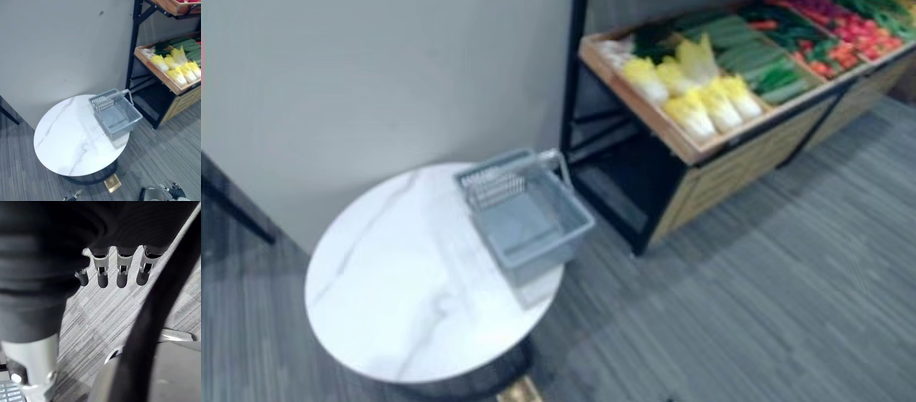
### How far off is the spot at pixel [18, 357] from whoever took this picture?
6.4 cm

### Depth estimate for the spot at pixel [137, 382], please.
7.0 cm

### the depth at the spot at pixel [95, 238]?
6.4 cm

